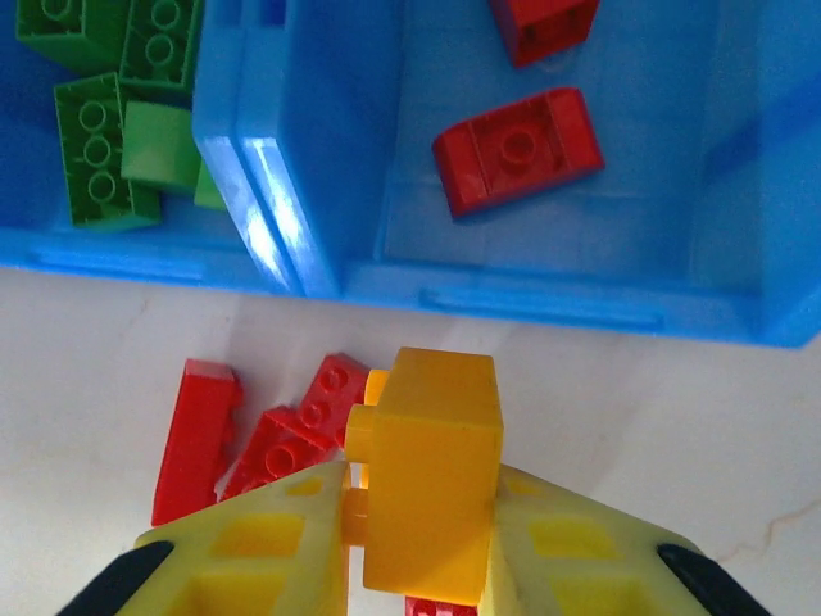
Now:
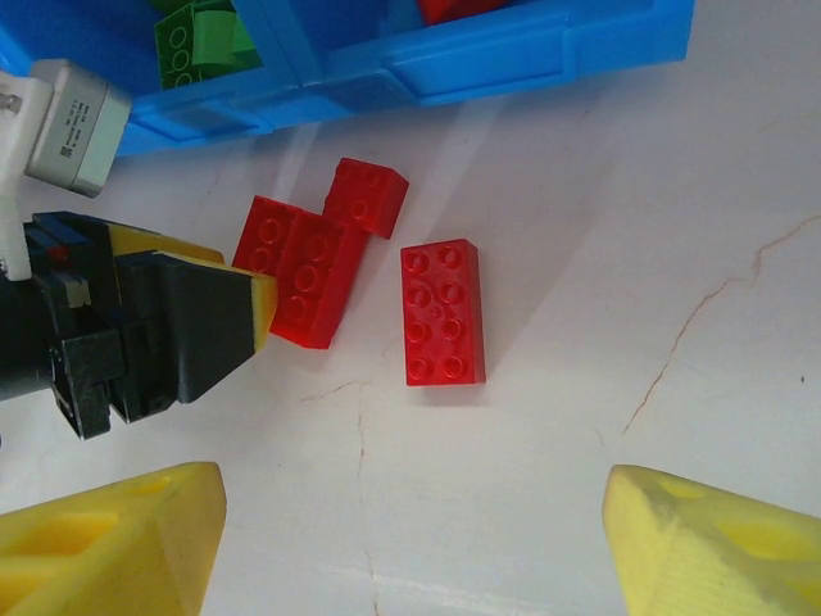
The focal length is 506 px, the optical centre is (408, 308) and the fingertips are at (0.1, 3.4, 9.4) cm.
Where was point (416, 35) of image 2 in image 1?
[470, 280]
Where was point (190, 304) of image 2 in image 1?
out of view
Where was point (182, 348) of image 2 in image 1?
out of view
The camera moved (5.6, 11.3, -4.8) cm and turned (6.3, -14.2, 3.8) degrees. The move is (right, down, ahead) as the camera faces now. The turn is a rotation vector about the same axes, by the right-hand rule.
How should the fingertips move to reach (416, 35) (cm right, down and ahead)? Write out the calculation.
Match in image 1: (470, 280)
Lens distortion: small
Corrected for the turn = (470, 280) rotated by (-6.3, 14.2, -3.8) degrees = (604, 327)
Disparity in y = 327 − 35 = 292 px
Pixels from centre = 327 − 308 = 19 px
Depth = (focal length × move down − pixels from centre × move ahead) ÷ disparity = (506 × 11.3 − 19 × (-4.8)) ÷ 292 = (5717.8 − (-91.2)) ÷ 292 = 5809 ÷ 292 = 19.9 cm
Right of the camera = (x − centre x) × depth ÷ focal length = (416 − 408) × 19.9 ÷ 506 = 0.3 cm
Down from the camera = (y − centre y) × depth ÷ focal length = (35 − 308) × 19.9 ÷ 506 = -10.7 cm
From the fingertips = (right, down, depth) − fingertips = (0.3, -10.7, 19.9) − (0.1, 3.4, 9.4) = (0.2, -14.1, 10.5) cm
If I closed now, would that point be between the fingertips? no
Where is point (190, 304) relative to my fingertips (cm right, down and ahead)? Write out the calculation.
Match in image 1: out of view, so can't triangulate
Depth ≈ 19.3 cm
Right of the camera = (x − centre x) × depth ÷ focal length = (190 − 408) × 19.3 ÷ 506 = -8.3 cm
Down from the camera = (y − centre y) × depth ÷ focal length = (304 − 308) × 19.3 ÷ 506 = -0.2 cm
From the fingertips = (right, down, depth) − fingertips = (-8.3, -0.2, 19.3) − (0.1, 3.4, 9.4) = (-8.4, -3.6, 9.9) cm
If I closed now, would that point be between the fingertips? no
